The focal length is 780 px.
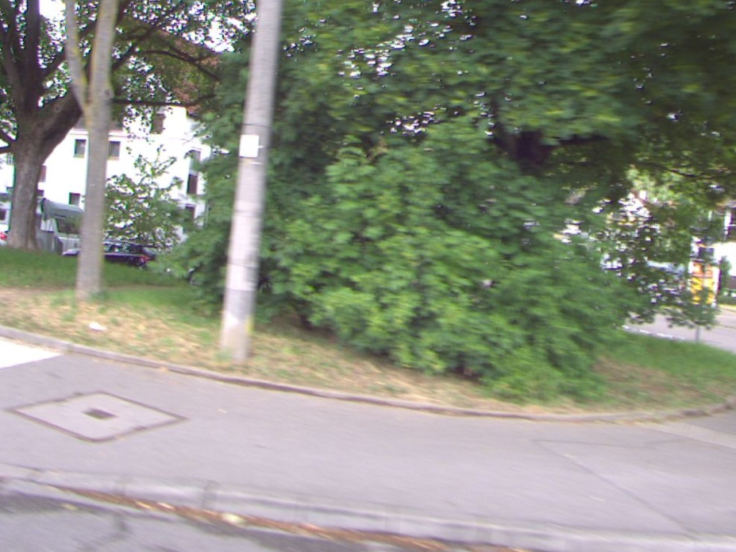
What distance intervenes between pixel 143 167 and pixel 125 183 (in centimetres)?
136

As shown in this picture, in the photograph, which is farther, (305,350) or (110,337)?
(305,350)

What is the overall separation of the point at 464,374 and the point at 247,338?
8.87 ft

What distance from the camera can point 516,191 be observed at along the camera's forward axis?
8.41 metres

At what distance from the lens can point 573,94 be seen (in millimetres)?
7693

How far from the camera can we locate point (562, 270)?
8.29 meters

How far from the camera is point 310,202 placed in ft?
31.9

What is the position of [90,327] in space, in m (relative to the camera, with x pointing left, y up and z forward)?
(3.00, -0.54, 8.47)

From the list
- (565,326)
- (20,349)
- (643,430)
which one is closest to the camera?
(20,349)

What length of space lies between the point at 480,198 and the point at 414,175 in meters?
0.85

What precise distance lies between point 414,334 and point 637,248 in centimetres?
1135

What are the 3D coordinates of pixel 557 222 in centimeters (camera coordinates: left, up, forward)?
(-205, 56, 847)

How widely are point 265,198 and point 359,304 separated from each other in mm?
1827

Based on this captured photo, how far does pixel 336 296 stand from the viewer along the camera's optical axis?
8.81 m

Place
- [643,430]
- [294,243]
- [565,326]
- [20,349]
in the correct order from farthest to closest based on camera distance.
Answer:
[294,243] → [565,326] → [643,430] → [20,349]

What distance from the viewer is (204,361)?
7695 millimetres

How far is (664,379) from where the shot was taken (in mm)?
11283

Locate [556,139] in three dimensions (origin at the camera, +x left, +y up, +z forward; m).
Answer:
(-1.83, 1.27, 7.55)

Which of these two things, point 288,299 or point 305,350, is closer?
point 305,350

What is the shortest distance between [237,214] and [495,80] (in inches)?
117

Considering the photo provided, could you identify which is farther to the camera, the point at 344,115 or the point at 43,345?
the point at 344,115

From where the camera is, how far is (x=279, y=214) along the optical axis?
11.3 m

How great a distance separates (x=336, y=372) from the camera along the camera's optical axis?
26.5ft
